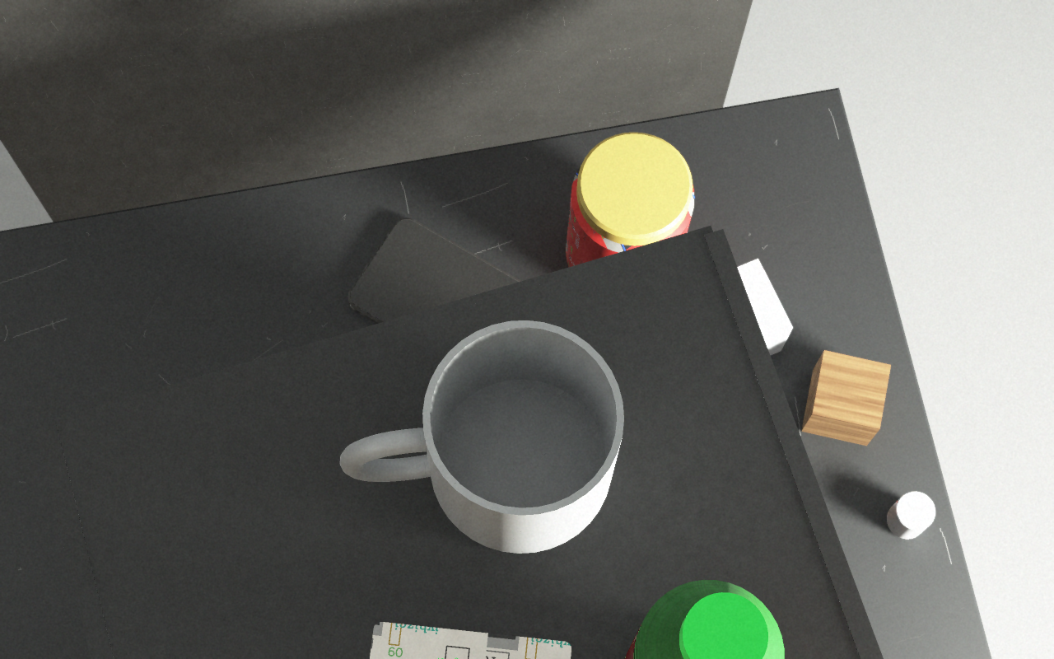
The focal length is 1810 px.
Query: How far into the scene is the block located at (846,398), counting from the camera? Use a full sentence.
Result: The block located at (846,398) lies at roughly 43.9 inches from the camera.
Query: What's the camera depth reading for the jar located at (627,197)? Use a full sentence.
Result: The distance between the camera and the jar located at (627,197) comes out to 42.1 inches.
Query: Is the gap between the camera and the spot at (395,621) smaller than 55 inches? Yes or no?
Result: yes
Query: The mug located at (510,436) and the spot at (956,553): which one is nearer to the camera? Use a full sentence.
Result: Of the spot at (956,553) and the mug located at (510,436), the one nearer the lens is the mug located at (510,436).
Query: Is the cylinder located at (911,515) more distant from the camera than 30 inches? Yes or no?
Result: yes
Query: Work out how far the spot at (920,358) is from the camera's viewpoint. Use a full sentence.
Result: The distance from the camera to the spot at (920,358) is 82.5 inches.
